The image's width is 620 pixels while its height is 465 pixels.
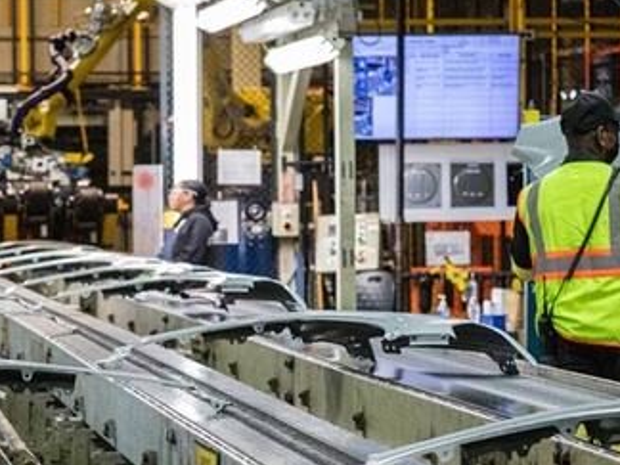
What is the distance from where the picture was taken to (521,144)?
25.4 ft

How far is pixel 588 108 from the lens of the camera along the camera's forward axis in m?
5.87

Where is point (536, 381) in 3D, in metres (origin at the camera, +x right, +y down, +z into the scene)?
(0.56, 0.37, 4.74)

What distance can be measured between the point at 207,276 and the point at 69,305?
960mm

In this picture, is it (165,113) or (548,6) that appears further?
(548,6)

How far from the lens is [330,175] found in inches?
465

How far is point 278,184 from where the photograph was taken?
11.7m

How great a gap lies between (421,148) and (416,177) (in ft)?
0.63

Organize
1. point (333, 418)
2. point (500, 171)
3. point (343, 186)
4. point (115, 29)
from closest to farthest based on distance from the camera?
point (333, 418)
point (343, 186)
point (500, 171)
point (115, 29)

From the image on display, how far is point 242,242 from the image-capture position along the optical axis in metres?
12.4

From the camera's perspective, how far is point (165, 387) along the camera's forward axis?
4367 millimetres

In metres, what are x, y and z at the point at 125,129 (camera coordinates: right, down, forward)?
(-2.00, -1.12, 20.42)

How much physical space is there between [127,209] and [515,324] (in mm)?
7422

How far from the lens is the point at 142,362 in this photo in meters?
5.15

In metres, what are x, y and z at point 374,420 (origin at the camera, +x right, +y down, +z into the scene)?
(0.16, 0.47, 4.70)

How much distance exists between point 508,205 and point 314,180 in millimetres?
1307

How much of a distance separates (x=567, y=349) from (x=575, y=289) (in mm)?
224

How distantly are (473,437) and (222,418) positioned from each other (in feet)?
2.95

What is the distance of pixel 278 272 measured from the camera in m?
12.2

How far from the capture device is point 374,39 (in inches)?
483

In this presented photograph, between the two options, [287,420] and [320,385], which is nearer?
[287,420]

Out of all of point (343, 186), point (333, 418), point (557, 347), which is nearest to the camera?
point (333, 418)

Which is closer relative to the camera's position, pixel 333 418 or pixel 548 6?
pixel 333 418
